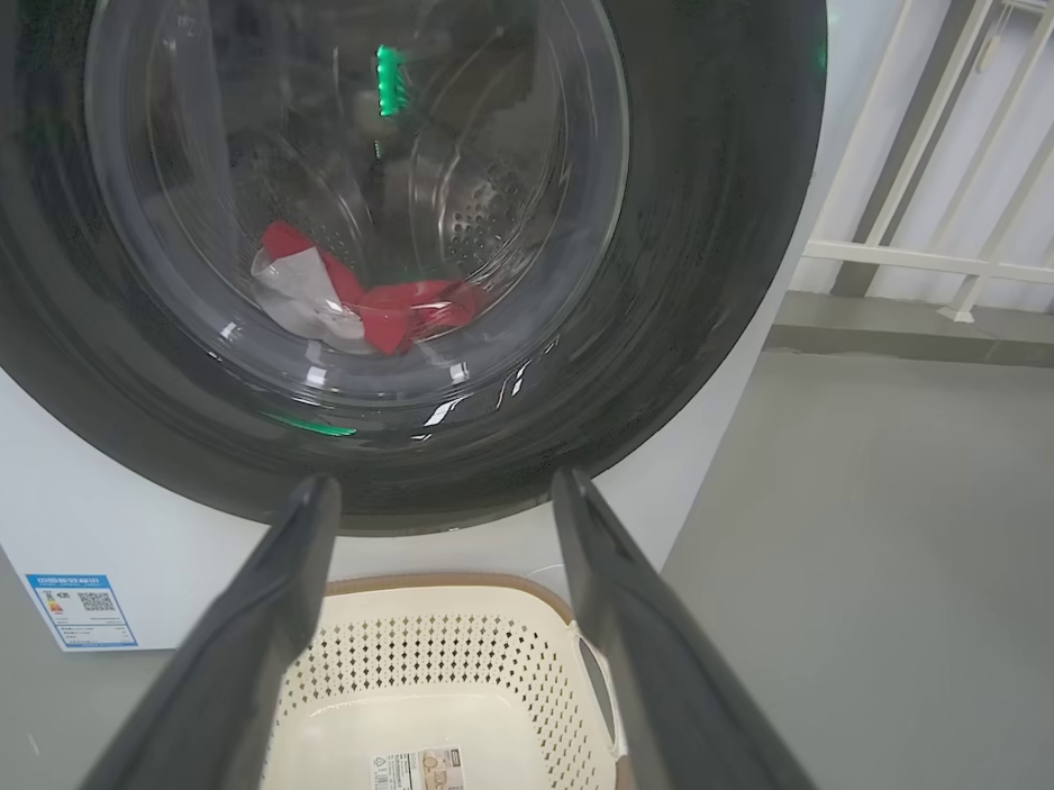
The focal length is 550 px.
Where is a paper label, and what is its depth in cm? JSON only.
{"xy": [416, 777], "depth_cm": 47.0}
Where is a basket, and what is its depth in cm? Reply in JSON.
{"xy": [442, 709], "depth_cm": 52.3}
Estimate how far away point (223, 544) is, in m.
0.441
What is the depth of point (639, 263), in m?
0.351
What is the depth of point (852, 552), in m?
0.825
